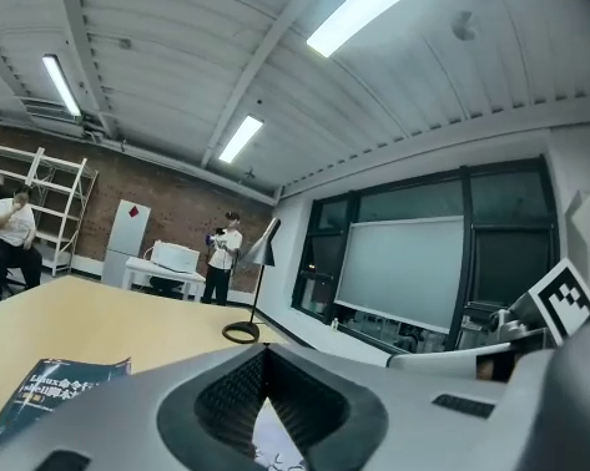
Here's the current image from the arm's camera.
i need the depth for the spot at pixel <381, 292>
Tell me briefly.
Answer: Looks like 2.27 meters.
So is the spot at pixel <302, 131> further from the camera than 1.2 meters, would you say?
Answer: yes
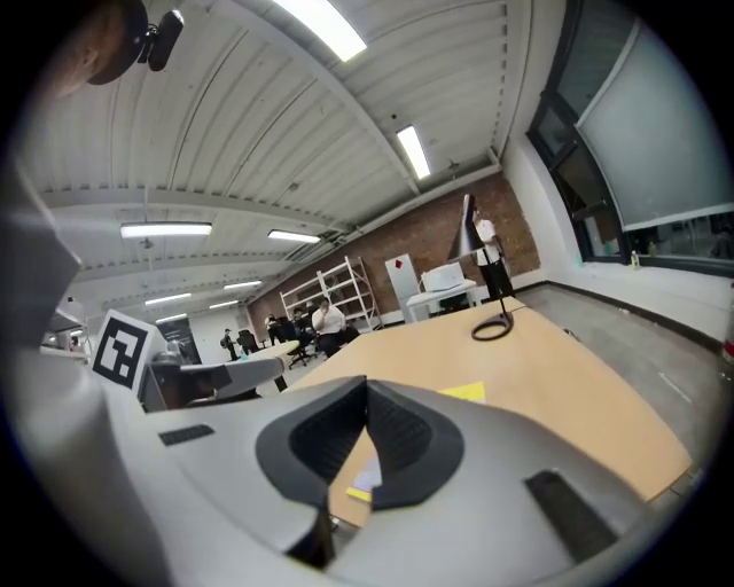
i need the depth for the spot at pixel <336, 303>
Tell me briefly.
Answer: Looks like 4.88 meters.
So is the spot at pixel <329, 221> further from the camera than 8.3 meters, would you say?
Answer: no
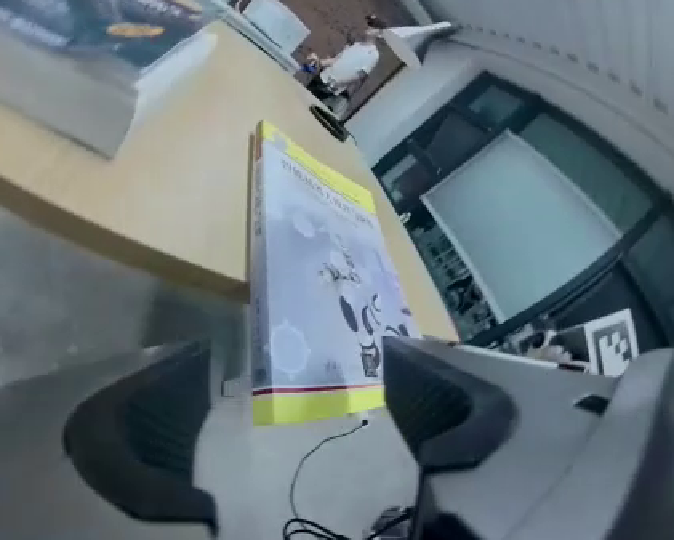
i need the depth for the spot at pixel <124, 197>
Tell me briefly.
Answer: Looks like 0.08 meters.
So is the spot at pixel <465, 20> further from the camera than 1 meter, would you say?
Answer: yes
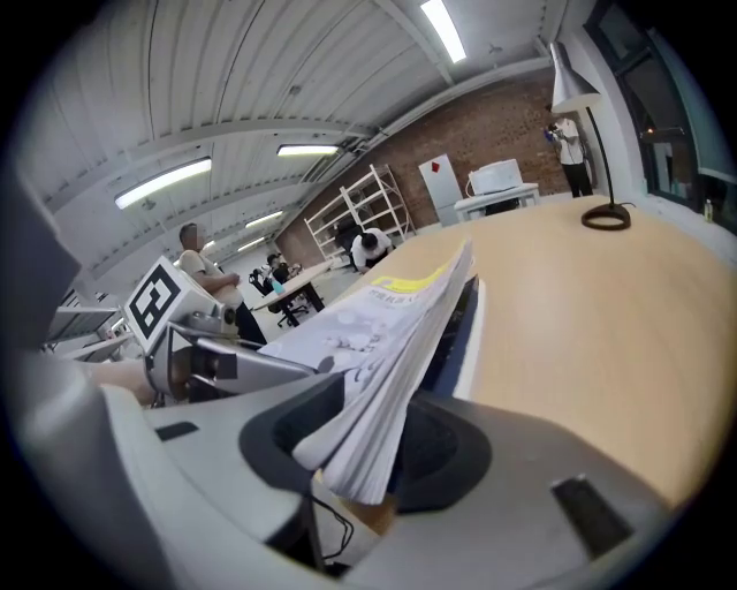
i need the depth for the spot at pixel <475, 254>
Tell me briefly.
Answer: Looks like 0.41 meters.
So is the spot at pixel <336, 149> further from the camera than 1.9 meters, would you say?
Answer: yes
